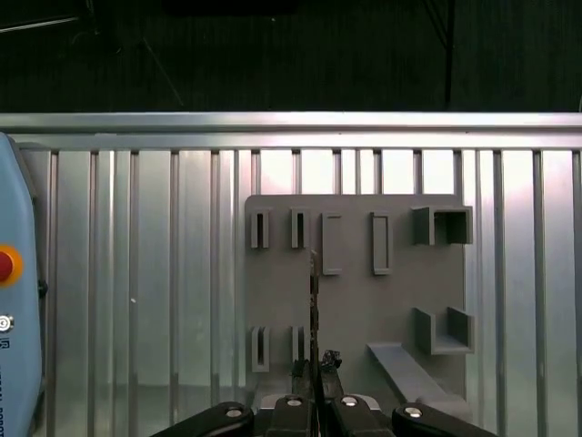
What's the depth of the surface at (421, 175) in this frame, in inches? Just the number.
13.9
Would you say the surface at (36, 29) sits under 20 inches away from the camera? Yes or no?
no
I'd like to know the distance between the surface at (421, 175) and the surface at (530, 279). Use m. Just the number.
0.148
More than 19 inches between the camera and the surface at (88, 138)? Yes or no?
no
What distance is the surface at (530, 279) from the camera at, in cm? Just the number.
34.9
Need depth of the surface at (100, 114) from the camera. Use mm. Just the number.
349
